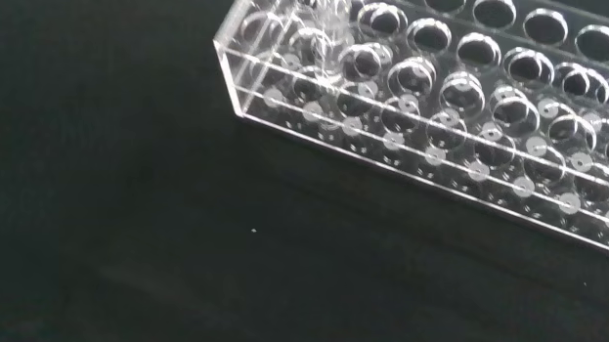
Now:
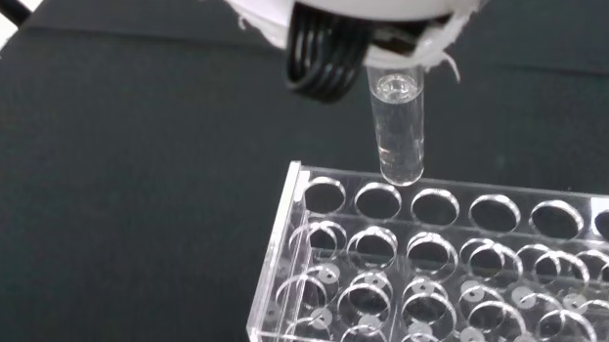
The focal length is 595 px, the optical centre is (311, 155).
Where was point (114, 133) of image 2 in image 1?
out of view
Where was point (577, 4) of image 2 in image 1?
out of view
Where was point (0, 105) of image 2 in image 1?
out of view
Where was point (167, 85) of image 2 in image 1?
out of view
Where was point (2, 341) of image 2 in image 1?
[32, 22]
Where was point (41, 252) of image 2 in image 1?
out of view
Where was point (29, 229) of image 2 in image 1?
out of view
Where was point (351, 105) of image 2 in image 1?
out of view
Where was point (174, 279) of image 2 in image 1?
[178, 4]
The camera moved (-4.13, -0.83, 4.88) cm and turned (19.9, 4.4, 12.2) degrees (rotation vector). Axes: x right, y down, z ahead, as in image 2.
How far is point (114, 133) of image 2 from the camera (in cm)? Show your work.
In image 1: out of view, so can't triangulate
Estimated depth ≈ 38.9 cm
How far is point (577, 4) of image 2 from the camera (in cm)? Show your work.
In image 1: out of view, so can't triangulate
Estimated depth ≈ 45.3 cm
